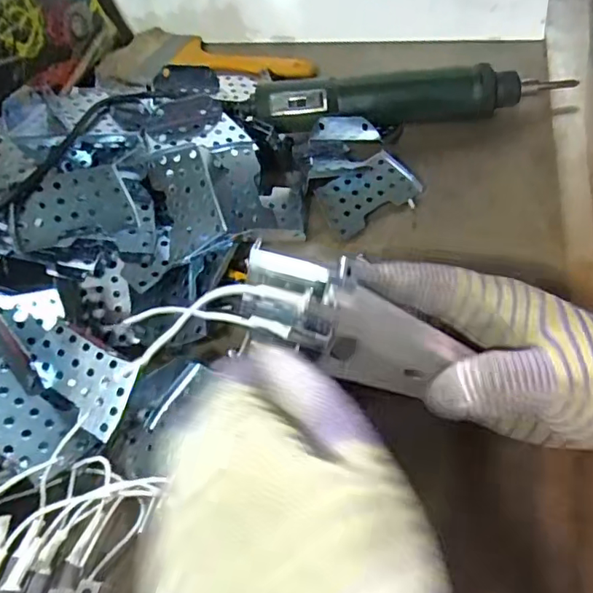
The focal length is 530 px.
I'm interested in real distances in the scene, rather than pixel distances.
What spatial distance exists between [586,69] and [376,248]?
0.240 metres

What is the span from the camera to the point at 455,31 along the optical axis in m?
0.444

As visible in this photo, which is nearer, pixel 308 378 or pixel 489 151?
pixel 308 378

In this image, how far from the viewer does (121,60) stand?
0.495m

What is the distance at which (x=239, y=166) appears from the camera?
36.7cm

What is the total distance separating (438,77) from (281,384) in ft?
1.000

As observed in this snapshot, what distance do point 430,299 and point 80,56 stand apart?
418 millimetres

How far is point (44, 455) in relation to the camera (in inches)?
12.30

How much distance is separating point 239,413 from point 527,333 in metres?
0.127

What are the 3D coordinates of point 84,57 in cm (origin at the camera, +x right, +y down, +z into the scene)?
(-18.7, -21.6, 49.2)

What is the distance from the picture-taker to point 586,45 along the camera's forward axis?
0.422 m

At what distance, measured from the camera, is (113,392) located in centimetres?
32.3

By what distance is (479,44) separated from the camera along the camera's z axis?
452 millimetres

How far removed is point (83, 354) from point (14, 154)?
0.521ft

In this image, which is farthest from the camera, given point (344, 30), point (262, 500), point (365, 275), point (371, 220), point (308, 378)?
point (344, 30)

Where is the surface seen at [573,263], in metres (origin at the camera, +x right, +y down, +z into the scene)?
(0.179, -0.021, 0.323)

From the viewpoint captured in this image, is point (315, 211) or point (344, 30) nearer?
point (315, 211)

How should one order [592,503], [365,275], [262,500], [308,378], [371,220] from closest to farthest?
[262,500] < [308,378] < [365,275] < [592,503] < [371,220]

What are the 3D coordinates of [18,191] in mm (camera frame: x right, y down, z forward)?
(-170, -67, 354)

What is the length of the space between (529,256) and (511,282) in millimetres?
117

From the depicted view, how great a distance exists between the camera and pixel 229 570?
155mm

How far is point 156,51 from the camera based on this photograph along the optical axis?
1.737ft

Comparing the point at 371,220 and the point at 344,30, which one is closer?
the point at 371,220
